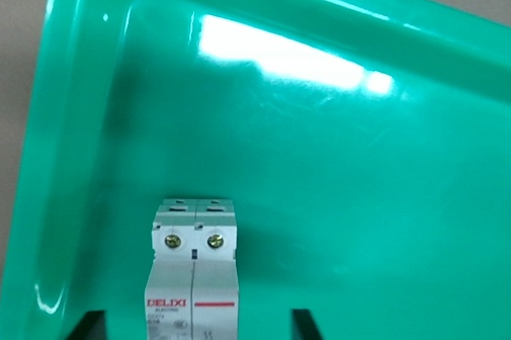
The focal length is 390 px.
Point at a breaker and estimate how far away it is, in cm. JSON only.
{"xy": [193, 289], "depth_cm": 14.7}
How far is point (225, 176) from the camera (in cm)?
19.7
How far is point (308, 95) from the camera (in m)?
0.19
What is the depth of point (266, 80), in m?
0.18
